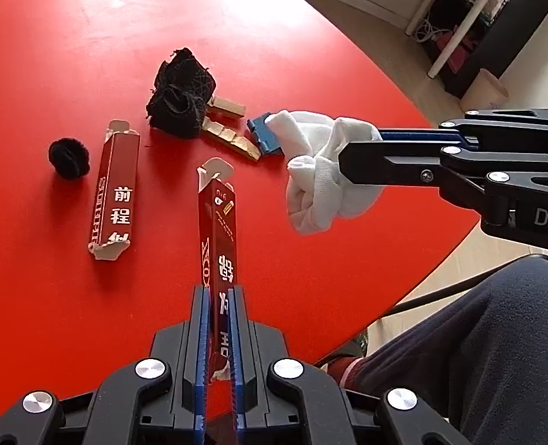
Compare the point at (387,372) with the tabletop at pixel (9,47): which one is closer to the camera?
The tabletop at pixel (9,47)
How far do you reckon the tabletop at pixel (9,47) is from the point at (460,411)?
55.8cm
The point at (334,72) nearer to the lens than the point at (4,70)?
Nope
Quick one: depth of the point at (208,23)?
33.1cm
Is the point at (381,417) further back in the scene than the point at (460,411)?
Nope
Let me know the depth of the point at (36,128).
19.9cm
